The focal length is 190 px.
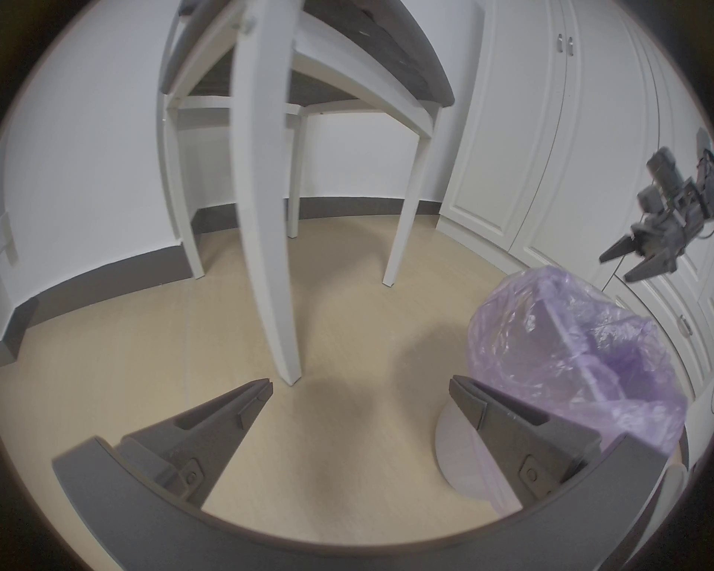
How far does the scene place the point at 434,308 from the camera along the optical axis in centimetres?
45.8

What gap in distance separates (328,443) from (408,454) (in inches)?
4.33

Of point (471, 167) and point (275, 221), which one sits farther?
point (471, 167)

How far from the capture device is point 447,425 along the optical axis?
228 millimetres

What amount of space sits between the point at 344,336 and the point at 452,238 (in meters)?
0.82

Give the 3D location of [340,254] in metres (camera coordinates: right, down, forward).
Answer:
(-0.046, -0.097, 0.584)

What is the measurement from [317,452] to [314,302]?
281mm

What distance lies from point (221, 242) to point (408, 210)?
572 millimetres

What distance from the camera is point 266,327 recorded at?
7.43 inches

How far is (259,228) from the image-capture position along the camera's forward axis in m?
0.12

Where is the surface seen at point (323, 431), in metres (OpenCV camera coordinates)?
(-0.044, 0.194, 0.219)

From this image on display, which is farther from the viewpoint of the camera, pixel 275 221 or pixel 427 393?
pixel 427 393

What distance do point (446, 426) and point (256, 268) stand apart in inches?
12.57

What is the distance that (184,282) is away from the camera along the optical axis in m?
0.38

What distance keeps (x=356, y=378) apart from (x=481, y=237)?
828mm

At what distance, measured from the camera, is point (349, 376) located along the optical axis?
291 millimetres

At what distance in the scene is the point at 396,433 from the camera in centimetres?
22.8

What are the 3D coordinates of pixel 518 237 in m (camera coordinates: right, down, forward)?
(0.651, -0.196, 0.615)

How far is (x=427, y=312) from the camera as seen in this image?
17.31 inches

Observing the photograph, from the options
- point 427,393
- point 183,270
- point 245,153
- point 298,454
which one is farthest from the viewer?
point 183,270

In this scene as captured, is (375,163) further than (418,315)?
Yes

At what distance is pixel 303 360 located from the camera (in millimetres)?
299

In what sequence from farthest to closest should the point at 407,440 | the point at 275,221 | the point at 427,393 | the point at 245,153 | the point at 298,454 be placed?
the point at 427,393 > the point at 407,440 > the point at 298,454 > the point at 275,221 > the point at 245,153
